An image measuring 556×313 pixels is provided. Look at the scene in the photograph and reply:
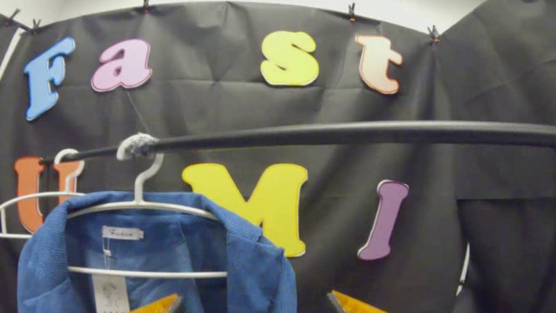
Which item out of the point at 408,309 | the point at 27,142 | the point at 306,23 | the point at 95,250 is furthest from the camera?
the point at 306,23

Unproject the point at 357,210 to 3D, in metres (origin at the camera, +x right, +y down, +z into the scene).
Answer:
(0.245, 0.178, 0.797)

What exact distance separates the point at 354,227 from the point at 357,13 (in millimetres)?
976

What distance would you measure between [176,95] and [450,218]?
41.56 inches

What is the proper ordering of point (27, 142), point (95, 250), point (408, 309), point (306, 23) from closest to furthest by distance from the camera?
point (95, 250)
point (27, 142)
point (408, 309)
point (306, 23)

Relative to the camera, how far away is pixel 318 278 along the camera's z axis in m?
0.731

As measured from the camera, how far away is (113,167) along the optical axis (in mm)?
707

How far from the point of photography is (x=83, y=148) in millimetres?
696

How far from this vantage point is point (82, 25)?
0.765 meters

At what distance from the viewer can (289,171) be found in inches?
30.38

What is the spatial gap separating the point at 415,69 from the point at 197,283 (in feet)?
3.656

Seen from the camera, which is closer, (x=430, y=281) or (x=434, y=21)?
(x=430, y=281)

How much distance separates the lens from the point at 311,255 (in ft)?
2.425

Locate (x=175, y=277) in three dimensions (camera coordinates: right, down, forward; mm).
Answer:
(-126, 167, 293)

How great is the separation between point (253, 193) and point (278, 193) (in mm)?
69

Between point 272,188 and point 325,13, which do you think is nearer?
point 272,188

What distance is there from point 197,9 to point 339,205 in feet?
2.994

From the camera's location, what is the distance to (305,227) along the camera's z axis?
0.755 meters

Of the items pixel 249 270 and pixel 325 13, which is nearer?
pixel 249 270

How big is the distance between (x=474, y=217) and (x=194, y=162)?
0.961 m

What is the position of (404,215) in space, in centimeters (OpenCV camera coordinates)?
(42.3, 20.8, 82.9)

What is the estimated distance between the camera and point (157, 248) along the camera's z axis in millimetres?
302

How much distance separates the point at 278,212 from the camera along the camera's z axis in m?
0.739
